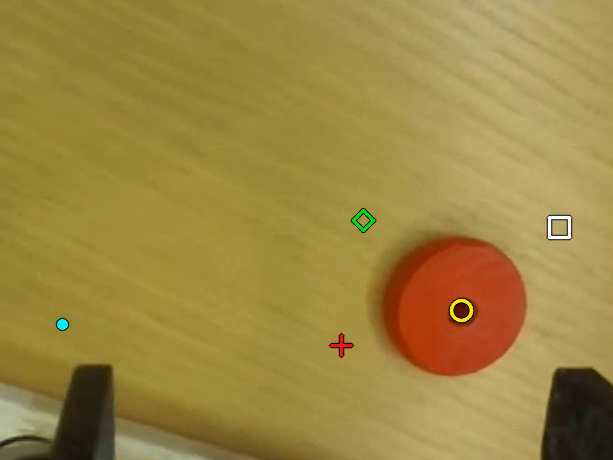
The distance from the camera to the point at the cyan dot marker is twenty-one centimetres.
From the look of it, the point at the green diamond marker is twenty-two centimetres from the camera.
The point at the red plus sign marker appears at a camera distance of twenty-three centimetres.
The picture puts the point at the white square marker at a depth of twenty-three centimetres.
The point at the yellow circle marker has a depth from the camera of twenty-two centimetres.
